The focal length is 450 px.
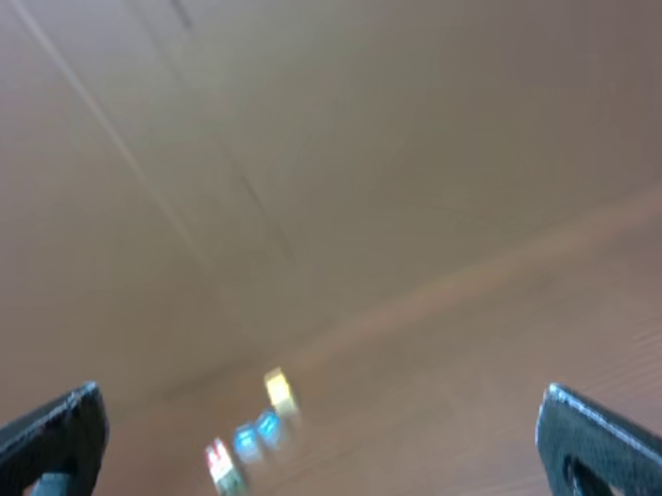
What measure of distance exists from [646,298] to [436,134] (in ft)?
1.088

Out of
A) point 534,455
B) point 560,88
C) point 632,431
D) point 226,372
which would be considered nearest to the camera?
point 632,431

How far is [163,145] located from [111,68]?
0.409 feet

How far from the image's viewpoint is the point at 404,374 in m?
0.604

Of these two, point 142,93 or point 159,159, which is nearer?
point 142,93

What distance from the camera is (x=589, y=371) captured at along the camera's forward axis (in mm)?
468

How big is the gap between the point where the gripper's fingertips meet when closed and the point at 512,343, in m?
0.515

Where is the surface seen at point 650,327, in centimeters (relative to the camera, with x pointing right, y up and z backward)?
(33.5, -8.3, -47.4)

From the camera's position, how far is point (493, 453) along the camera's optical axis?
1.461ft

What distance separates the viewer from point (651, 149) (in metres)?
0.652

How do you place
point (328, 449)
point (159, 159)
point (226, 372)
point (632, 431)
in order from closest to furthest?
point (632, 431) < point (328, 449) < point (159, 159) < point (226, 372)

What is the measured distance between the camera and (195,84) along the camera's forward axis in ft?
2.061

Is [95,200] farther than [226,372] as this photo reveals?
No

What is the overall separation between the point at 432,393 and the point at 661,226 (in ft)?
1.224

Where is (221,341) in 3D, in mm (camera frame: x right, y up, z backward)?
(-202, -171, -816)

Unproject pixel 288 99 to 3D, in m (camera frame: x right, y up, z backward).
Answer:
(-0.060, 0.211, -0.635)

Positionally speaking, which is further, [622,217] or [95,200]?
[95,200]

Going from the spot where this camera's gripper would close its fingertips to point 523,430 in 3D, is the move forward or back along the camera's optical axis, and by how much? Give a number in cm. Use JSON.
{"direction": "forward", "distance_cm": 35.4}

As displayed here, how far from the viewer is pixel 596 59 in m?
0.603

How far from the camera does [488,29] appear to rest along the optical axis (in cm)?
59.0

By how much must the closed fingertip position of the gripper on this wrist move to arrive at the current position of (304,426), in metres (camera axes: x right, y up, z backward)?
(-0.035, -0.212, -0.521)

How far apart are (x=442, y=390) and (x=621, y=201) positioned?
40.7 centimetres

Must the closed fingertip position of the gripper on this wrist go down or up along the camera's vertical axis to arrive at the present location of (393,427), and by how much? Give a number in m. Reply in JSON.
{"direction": "down", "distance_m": 0.180}

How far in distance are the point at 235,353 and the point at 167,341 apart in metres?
0.128

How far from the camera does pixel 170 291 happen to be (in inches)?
30.55

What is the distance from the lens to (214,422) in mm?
730

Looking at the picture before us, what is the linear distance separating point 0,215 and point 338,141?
1.882 feet
